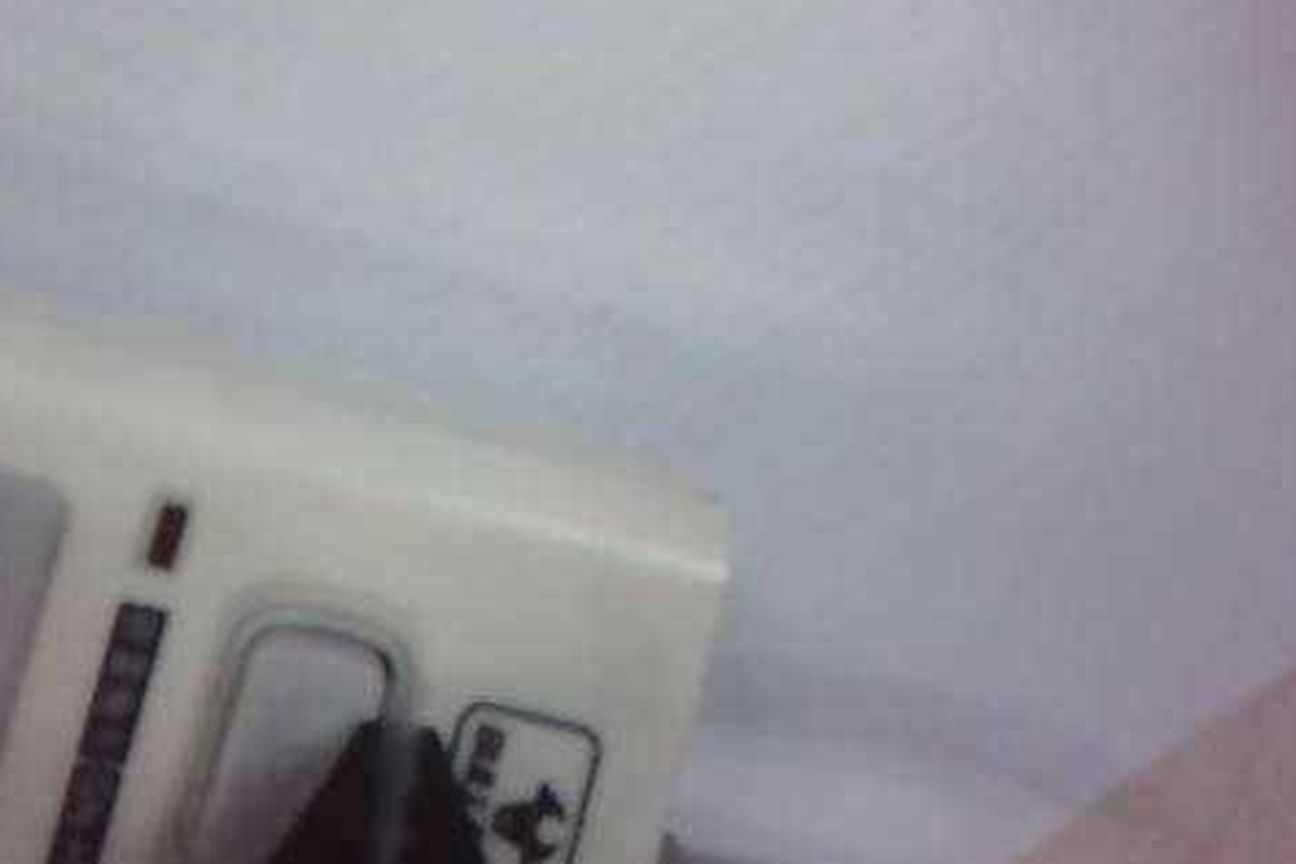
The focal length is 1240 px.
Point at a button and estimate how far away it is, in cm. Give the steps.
Pixel: (310, 684)
Edges: (187, 843), (350, 634)
Span in pixels = √((350 - 187)² + (843 - 634)²) = 265 px
Physical span ≈ 2.1 cm
Distance from the camera = focal length · physical span / span in pixels = 1240 · 2.1 / 265 = 9.8 cm
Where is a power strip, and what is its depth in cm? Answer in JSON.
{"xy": [17, 611], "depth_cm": 10.1}
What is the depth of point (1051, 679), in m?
0.149
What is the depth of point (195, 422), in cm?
10.2
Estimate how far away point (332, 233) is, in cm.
13.8
